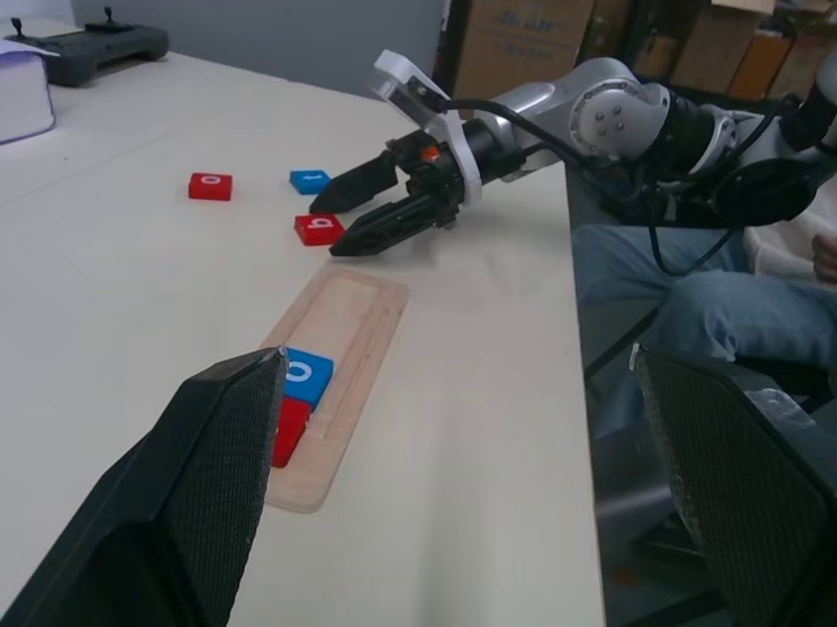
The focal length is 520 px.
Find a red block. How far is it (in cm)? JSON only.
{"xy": [204, 186], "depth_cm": 34.8}
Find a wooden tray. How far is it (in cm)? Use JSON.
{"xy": [344, 316], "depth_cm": 27.1}
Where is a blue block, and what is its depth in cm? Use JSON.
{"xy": [309, 371], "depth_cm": 22.2}
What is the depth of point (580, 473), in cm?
21.7
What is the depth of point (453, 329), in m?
0.28
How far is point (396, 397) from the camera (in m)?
0.23
